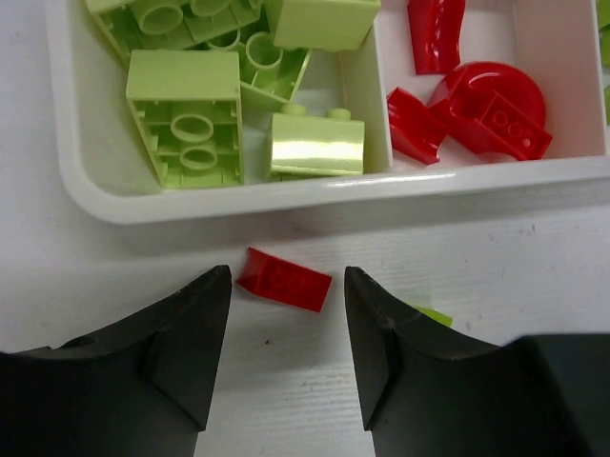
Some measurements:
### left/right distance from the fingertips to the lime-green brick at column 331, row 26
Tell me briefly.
Best guess: 1.4 centimeters right.

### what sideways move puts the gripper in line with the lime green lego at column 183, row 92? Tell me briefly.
2.9 centimeters left, more or less.

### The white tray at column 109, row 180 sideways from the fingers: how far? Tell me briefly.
From here, 4.7 centimeters left.

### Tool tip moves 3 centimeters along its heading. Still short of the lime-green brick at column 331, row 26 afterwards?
Yes.

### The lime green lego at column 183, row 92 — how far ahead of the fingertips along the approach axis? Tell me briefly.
The lime green lego at column 183, row 92: 1.6 centimeters.

